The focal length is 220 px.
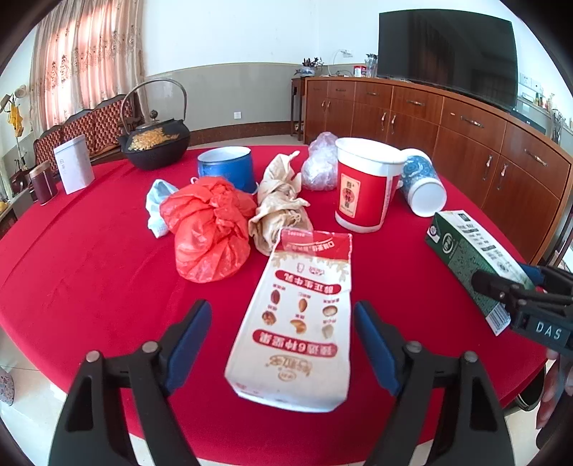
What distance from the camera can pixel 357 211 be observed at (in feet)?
0.632

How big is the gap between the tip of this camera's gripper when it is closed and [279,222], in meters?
0.063

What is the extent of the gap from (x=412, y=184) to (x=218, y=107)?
2.542m

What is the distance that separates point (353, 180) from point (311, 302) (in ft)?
0.388

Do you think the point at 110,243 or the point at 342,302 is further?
the point at 110,243

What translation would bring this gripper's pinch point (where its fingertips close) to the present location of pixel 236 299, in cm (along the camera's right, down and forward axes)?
(-3.1, 0.3, 1.8)

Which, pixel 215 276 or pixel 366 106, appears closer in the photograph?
pixel 215 276

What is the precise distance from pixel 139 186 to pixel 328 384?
388 millimetres

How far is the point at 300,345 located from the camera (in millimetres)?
88

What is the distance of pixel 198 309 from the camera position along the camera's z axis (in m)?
0.095

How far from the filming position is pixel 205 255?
0.483 feet

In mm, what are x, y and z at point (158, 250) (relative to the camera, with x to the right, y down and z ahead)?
(-117, 6, 187)

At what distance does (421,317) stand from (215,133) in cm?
267.8

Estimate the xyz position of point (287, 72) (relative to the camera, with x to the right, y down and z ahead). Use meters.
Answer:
(0.086, -2.068, 2.027)

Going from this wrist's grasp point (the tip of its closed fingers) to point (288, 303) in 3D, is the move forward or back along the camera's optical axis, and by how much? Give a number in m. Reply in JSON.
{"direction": "back", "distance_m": 0.024}

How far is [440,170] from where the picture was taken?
899 mm

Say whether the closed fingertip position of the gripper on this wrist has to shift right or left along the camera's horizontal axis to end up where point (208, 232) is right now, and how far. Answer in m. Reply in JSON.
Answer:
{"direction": "left", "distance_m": 0.051}

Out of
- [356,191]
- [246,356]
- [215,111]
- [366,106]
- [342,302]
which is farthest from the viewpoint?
[215,111]

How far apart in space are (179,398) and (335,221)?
0.205 metres

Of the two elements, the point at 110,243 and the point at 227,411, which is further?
the point at 110,243

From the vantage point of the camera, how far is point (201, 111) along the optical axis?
6.684 feet

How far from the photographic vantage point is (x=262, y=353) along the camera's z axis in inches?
3.31

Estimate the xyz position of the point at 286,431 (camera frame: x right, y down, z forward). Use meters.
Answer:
(0.003, 0.094, 0.081)

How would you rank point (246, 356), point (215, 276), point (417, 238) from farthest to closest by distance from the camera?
1. point (417, 238)
2. point (215, 276)
3. point (246, 356)

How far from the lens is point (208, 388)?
0.098 metres

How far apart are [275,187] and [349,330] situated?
6.18 inches

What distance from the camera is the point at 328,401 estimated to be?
67 mm
